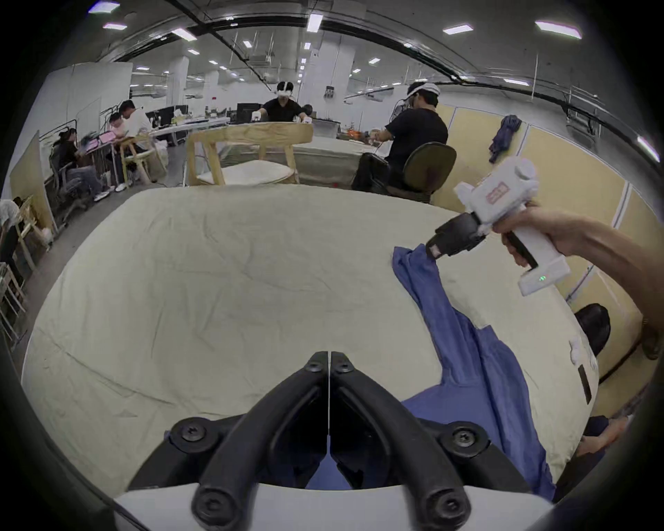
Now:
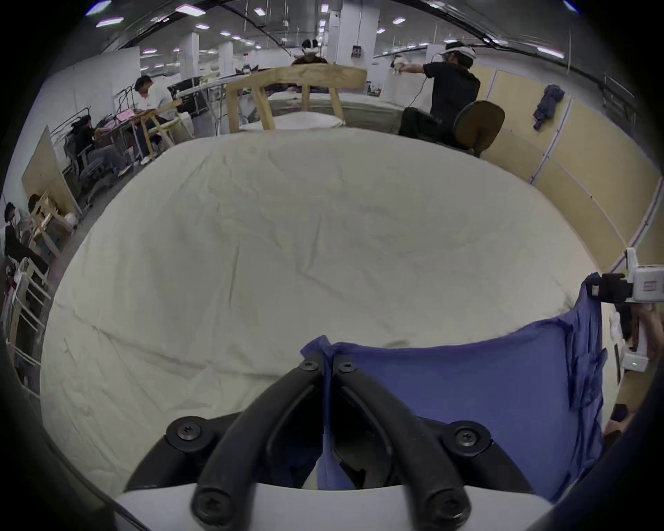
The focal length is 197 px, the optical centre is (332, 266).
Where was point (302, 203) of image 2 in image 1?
[217, 273]
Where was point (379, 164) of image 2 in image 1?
[300, 226]
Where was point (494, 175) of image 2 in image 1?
[434, 218]
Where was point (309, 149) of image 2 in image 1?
[242, 212]
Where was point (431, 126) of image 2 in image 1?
[384, 170]
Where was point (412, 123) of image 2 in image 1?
[366, 169]
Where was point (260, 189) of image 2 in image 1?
[190, 258]
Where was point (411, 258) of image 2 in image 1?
[297, 326]
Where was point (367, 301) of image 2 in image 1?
[247, 364]
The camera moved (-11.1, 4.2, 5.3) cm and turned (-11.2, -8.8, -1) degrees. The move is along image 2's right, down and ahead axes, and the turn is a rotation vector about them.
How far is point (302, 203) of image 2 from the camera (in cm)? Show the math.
Same point in image 1: (217, 273)
Lens distortion: too large to triangulate
Depth ~ 29.0 cm
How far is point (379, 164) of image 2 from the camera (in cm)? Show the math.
Same point in image 1: (300, 226)
Lens distortion: too large to triangulate
Depth ~ 40.5 cm
